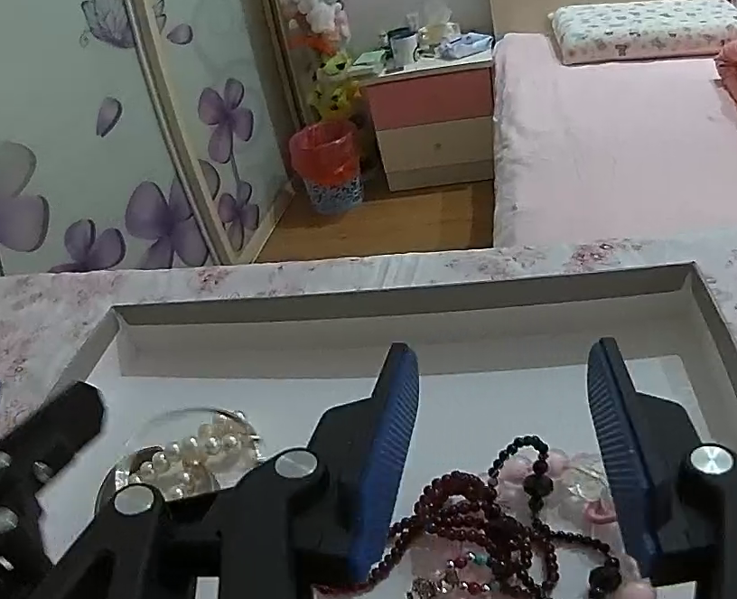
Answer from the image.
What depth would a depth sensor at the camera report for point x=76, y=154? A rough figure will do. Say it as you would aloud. one thousand one hundred sixty-seven millimetres
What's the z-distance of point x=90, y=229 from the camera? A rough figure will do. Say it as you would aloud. one thousand two hundred twenty-four millimetres
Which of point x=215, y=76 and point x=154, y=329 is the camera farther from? point x=215, y=76
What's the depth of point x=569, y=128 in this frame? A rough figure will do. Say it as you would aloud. one thousand one hundred fifty-five millimetres
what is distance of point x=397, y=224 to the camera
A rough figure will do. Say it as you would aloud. one thousand eight hundred eighty-two millimetres
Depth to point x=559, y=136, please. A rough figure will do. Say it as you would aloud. one thousand one hundred thirty millimetres
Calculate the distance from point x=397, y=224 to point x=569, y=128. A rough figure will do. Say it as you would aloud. eight hundred seventeen millimetres
